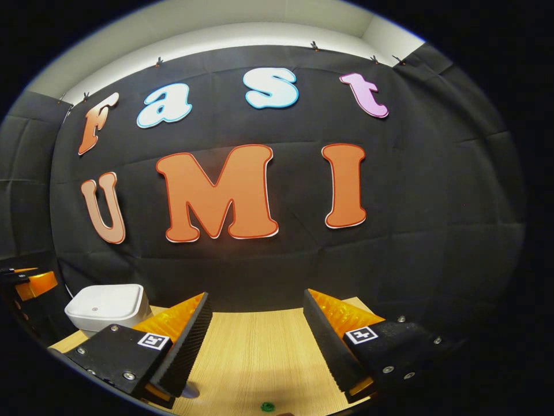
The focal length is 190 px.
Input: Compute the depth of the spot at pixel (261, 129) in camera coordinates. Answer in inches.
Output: Somewhere near 23.1 in.
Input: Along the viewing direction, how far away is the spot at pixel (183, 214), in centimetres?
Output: 54.9 cm.
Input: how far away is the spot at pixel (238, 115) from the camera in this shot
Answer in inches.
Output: The camera is 22.5 in from the spot at pixel (238, 115).
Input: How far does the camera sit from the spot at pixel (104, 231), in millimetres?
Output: Somewhere near 495 mm.
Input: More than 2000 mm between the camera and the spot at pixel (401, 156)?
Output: No
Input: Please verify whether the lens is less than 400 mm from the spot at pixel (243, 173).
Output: No
